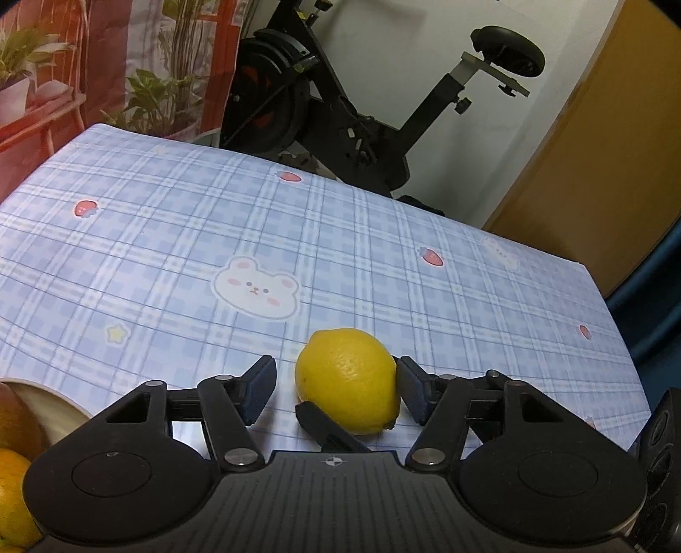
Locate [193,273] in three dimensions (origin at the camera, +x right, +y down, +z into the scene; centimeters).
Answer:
(-10.5, -1.0, 22.0)

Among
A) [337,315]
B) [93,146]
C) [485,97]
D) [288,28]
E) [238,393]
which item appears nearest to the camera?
[238,393]

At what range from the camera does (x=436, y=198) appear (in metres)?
1.194

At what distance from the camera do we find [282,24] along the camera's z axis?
2.466ft

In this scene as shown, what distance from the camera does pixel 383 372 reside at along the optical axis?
14.8 cm

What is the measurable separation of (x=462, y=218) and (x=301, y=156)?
68.5cm

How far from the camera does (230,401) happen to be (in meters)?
0.085

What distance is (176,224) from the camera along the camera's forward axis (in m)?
0.244

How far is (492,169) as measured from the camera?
3.367 ft

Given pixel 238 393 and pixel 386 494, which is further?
pixel 238 393

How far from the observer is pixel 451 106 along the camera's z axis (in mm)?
952

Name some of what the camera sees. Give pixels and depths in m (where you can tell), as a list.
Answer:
- exercise bike [341, 101]
- yellow lemon [346, 379]: 0.143 m
- blue checked tablecloth [299, 220]: 0.294 m

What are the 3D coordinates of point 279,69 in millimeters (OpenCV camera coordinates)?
(-172, -687, 826)

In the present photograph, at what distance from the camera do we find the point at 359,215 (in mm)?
330

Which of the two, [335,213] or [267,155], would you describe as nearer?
[335,213]

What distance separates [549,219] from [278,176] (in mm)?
500

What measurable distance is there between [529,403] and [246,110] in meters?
1.176

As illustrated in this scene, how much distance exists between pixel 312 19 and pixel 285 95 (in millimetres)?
281
